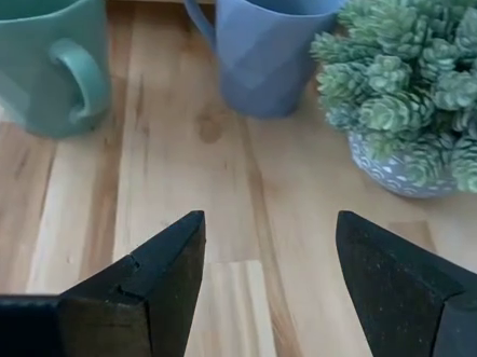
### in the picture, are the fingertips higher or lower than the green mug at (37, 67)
Lower.

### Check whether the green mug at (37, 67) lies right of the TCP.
No.

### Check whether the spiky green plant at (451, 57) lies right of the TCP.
Yes.

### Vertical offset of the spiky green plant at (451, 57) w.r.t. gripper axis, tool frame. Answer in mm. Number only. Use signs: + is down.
-48

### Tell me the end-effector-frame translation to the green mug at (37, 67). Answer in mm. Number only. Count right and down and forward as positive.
[-127, -41, 106]

